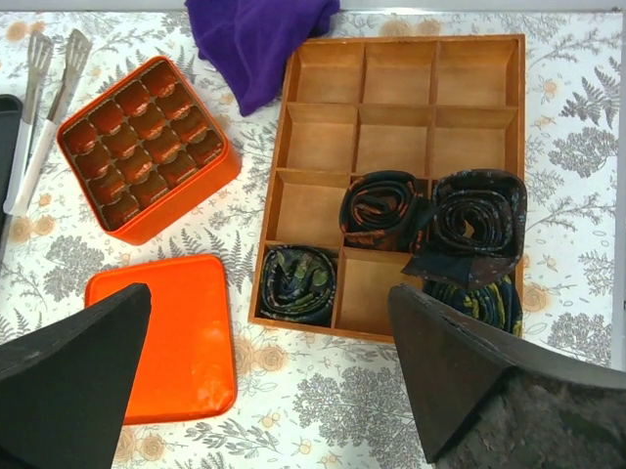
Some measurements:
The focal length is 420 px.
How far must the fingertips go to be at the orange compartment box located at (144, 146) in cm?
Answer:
43.1 centimetres
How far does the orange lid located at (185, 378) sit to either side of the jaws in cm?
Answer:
9.8 centimetres left
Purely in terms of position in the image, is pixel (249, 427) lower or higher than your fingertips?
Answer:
lower
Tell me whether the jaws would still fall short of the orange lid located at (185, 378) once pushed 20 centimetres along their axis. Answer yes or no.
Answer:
no
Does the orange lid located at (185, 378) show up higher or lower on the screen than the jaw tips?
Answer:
lower
